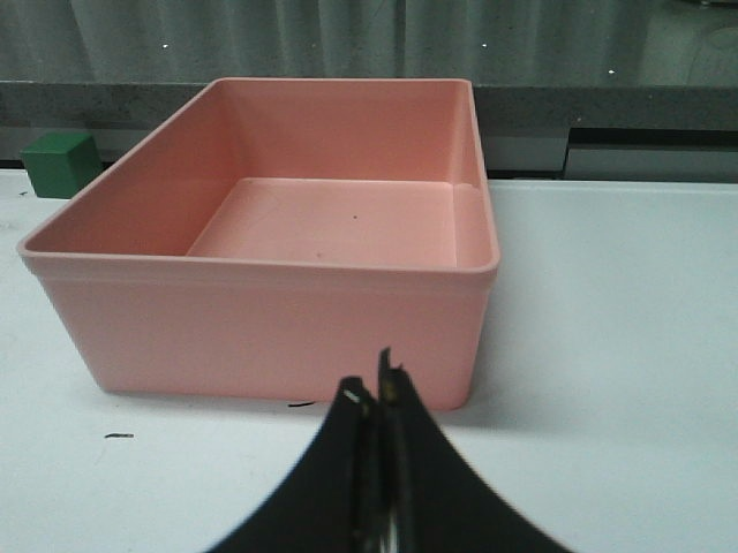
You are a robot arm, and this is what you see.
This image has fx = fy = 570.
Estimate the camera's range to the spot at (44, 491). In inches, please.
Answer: Approx. 11.2 inches
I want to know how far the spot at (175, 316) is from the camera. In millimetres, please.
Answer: Approx. 293 millimetres
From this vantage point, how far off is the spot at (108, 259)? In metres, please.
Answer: Approx. 0.274 metres
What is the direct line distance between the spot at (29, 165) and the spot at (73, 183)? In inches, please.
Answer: Approx. 1.7 inches
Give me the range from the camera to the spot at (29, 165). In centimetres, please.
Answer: Approx. 54.5 centimetres
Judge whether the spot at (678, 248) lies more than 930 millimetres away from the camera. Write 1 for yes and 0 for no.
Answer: 0
